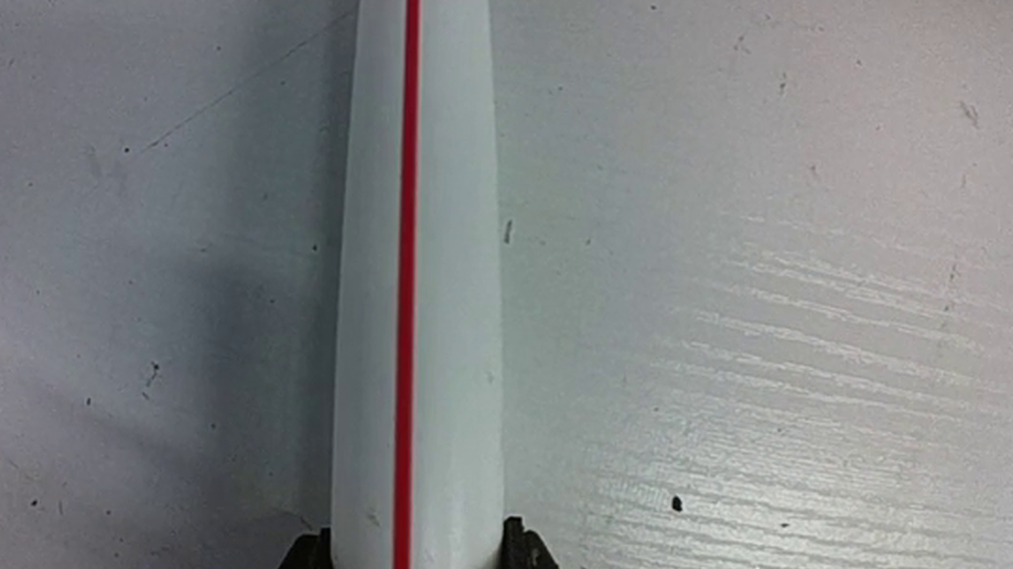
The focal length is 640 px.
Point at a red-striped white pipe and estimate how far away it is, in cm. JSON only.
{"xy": [416, 496], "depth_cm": 8.8}
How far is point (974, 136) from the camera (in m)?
0.106
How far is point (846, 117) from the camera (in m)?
0.112
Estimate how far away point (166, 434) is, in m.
0.109
